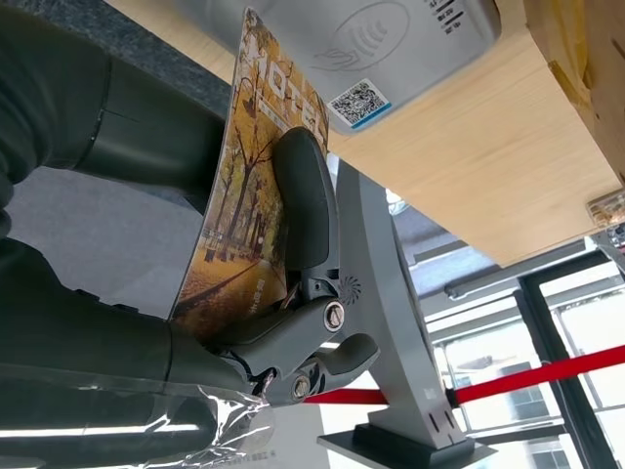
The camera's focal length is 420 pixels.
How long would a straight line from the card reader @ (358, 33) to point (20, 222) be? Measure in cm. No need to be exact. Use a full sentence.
The distance separating the card reader @ (358, 33) and point (20, 222) is roughly 166 cm.

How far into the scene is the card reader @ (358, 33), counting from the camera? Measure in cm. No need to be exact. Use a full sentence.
The card reader @ (358, 33) lies at roughly 16 cm from the camera.

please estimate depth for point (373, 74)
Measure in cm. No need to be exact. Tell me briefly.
The scene depth at point (373, 74) is 18 cm.

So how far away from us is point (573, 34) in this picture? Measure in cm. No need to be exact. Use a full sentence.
As far as I can tell, point (573, 34) is 15 cm from the camera.

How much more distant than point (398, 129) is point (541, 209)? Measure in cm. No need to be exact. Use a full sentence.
Taking point (398, 129) as the reference, point (541, 209) is farther away by 15 cm.

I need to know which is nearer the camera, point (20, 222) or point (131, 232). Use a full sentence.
Between point (20, 222) and point (131, 232), the one that comes first in depth is point (20, 222).

